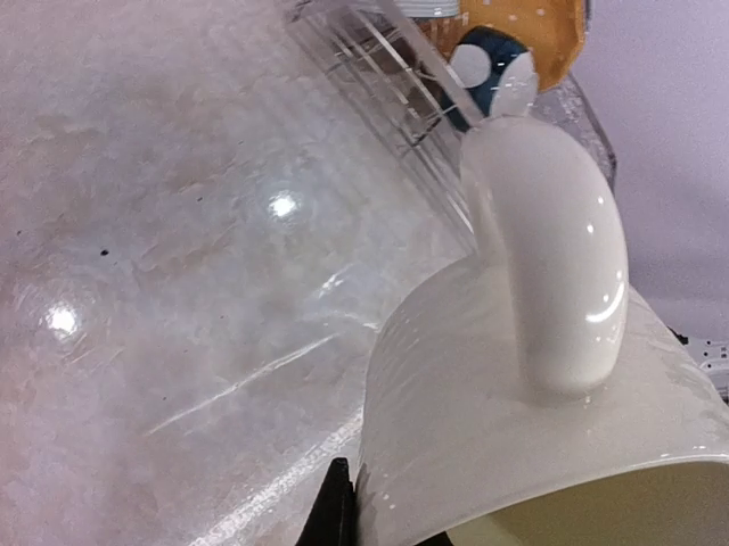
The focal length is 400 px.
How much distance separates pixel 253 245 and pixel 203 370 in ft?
0.301

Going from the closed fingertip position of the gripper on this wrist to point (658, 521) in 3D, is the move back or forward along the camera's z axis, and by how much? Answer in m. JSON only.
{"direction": "back", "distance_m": 0.018}

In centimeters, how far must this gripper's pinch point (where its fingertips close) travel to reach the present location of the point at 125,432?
18.2

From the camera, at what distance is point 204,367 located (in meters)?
0.235

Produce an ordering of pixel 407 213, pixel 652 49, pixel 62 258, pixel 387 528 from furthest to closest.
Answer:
pixel 652 49, pixel 407 213, pixel 62 258, pixel 387 528

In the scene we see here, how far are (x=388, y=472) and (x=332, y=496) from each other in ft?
0.045

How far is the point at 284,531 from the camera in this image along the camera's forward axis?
241 mm

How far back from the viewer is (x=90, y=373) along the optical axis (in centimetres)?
19.2

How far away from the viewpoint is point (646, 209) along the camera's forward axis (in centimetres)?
60.1

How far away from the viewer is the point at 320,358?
28.7 centimetres

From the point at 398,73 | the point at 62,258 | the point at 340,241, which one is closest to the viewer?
the point at 62,258

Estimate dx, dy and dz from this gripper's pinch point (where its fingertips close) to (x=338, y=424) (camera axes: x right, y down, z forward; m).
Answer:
(-0.021, 0.062, 0.191)

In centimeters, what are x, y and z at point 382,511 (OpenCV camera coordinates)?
(0.3, 4.4, 6.5)

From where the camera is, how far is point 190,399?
0.226 meters

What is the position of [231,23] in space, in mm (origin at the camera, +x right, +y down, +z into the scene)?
(-115, -215, 287)

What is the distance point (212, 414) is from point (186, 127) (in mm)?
196

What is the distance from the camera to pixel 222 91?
0.274m

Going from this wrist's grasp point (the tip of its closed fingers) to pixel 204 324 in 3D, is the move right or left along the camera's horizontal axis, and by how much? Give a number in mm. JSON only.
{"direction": "left", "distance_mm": 104}

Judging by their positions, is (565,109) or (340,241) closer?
(340,241)

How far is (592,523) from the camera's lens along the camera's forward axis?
3.63 inches

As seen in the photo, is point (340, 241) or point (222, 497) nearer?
point (222, 497)

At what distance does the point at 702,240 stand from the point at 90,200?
0.851m

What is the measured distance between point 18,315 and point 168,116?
165 millimetres

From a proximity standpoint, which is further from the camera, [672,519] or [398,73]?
[398,73]

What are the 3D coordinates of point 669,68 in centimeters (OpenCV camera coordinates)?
(49.3, -33.3, 46.4)

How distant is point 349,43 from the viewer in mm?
365

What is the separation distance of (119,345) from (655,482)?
258mm
